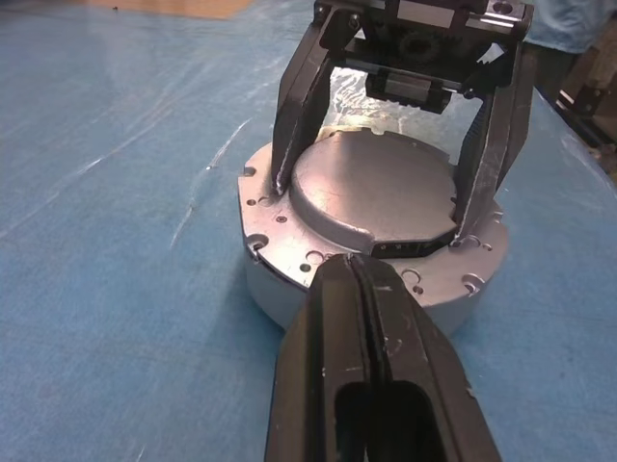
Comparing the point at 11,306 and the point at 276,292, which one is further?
the point at 11,306

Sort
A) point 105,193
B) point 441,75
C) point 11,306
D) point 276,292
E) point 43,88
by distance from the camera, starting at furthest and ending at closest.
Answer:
point 43,88
point 105,193
point 441,75
point 11,306
point 276,292

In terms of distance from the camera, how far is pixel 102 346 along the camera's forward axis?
12.6 centimetres

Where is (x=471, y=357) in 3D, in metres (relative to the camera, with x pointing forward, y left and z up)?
(0.126, -0.054, -0.041)

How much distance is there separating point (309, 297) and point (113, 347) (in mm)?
85

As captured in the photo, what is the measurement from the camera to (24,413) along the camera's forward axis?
0.357 feet

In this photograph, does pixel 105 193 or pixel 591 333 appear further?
pixel 105 193

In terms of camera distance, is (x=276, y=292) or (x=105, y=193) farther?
(x=105, y=193)

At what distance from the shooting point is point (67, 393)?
114 mm

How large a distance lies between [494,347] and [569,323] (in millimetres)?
33

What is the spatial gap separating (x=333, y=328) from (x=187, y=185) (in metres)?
0.155

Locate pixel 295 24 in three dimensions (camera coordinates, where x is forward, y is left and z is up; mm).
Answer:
(466, 18, 263)

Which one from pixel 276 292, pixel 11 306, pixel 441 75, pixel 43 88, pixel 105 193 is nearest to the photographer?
pixel 276 292

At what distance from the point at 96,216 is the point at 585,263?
22.0 cm

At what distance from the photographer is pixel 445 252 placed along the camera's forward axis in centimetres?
11.7

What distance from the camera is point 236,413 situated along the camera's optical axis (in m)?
0.112

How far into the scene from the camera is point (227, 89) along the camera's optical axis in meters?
0.300

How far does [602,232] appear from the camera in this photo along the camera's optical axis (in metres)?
0.177

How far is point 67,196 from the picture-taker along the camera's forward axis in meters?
0.186

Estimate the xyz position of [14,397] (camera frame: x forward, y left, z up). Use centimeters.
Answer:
(11.2, 8.8, -4.9)

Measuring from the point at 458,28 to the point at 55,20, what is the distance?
487 mm

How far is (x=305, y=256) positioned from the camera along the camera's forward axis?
0.369ft

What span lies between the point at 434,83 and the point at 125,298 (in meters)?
0.152
